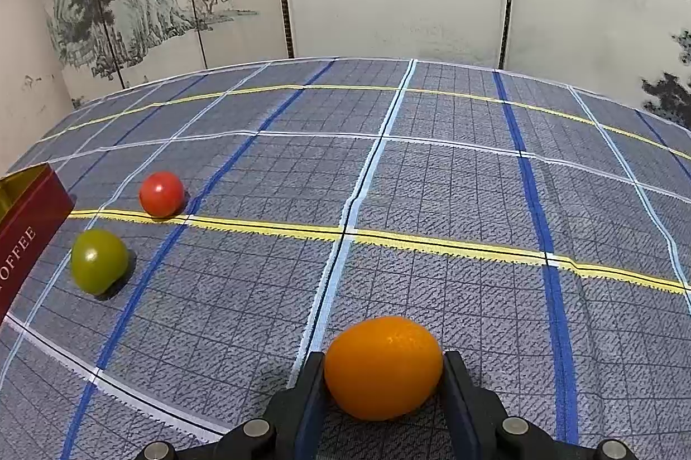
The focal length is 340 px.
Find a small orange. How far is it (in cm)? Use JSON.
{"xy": [383, 367], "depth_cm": 9.8}
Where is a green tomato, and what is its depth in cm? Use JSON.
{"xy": [100, 259], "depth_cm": 13.6}
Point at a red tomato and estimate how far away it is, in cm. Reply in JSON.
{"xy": [162, 193], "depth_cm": 17.4}
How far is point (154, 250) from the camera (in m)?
0.171
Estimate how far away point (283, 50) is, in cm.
70.1
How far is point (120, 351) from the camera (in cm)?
12.9
